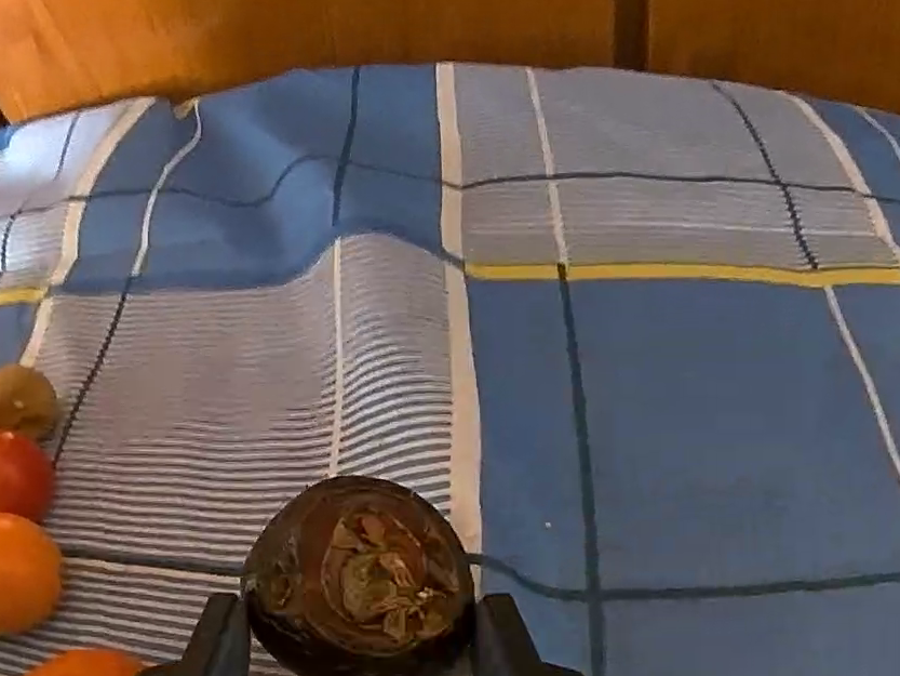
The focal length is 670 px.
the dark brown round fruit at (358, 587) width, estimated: 4.2 centimeters
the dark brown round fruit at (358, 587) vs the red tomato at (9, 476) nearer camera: the dark brown round fruit
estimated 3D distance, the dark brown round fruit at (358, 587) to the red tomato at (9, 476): 11.7 centimeters
